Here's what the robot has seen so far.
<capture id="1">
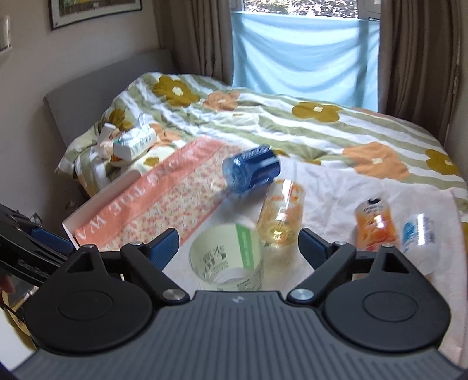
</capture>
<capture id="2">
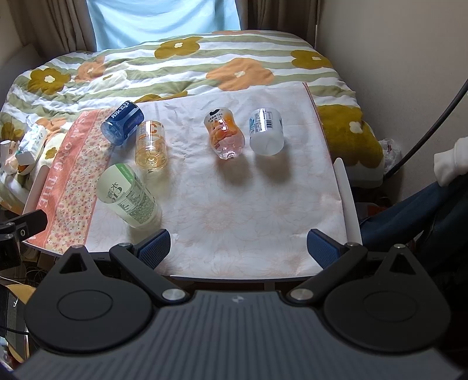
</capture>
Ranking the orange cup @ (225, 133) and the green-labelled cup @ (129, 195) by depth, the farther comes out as the orange cup.
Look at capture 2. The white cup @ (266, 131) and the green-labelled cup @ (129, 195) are twenty-four centimetres apart.
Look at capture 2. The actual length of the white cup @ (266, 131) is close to nine centimetres.
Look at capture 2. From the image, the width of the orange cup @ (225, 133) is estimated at five centimetres.
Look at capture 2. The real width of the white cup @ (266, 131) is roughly six centimetres.
